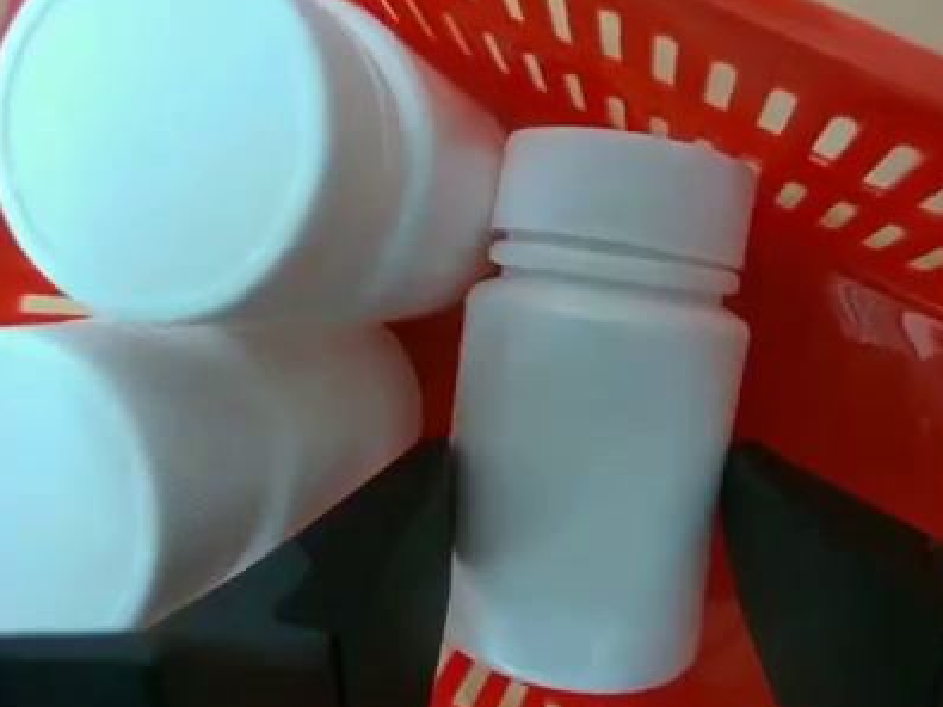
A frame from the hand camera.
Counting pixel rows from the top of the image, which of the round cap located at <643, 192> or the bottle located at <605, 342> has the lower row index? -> the round cap
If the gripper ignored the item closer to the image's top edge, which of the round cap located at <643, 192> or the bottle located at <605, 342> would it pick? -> the bottle
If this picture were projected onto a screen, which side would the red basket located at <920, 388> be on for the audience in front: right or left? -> right
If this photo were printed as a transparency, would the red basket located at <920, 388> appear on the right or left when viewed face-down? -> left
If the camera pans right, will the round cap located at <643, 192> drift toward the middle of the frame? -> yes
